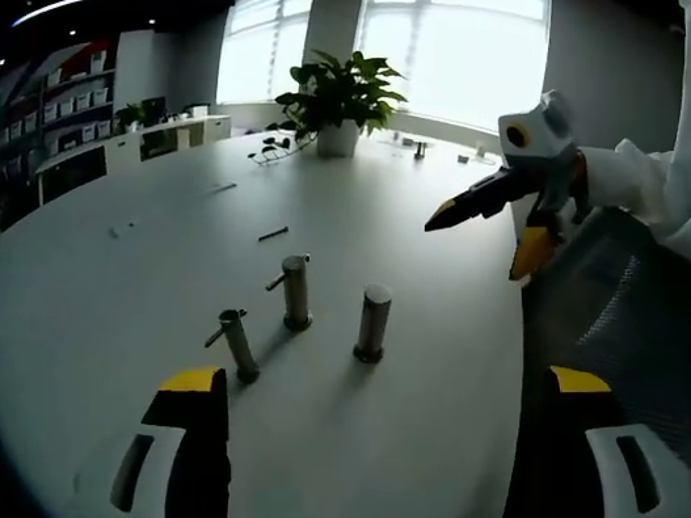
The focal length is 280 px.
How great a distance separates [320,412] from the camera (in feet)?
0.575

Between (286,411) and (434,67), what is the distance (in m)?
2.628

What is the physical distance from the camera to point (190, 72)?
3.497m

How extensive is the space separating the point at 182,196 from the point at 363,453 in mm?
557

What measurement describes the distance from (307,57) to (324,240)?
2957 millimetres

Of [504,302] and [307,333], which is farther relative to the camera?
[504,302]

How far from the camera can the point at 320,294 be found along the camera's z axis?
286mm

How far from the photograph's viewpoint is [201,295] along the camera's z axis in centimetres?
26.5

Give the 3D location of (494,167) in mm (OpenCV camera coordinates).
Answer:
(703, -441, 1137)

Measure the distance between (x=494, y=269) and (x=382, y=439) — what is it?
0.289 meters

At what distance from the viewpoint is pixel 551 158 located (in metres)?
0.193

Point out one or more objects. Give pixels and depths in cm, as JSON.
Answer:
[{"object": "bare pin", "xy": [374, 320], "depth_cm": 19.2}]

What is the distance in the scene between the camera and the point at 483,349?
0.229m

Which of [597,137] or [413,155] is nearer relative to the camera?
[413,155]

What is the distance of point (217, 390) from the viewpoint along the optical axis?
87 millimetres

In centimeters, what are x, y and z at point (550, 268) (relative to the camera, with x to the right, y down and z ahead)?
(25.6, 1.3, 28.2)

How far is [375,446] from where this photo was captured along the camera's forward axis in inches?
6.06

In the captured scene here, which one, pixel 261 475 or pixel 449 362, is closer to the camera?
pixel 261 475
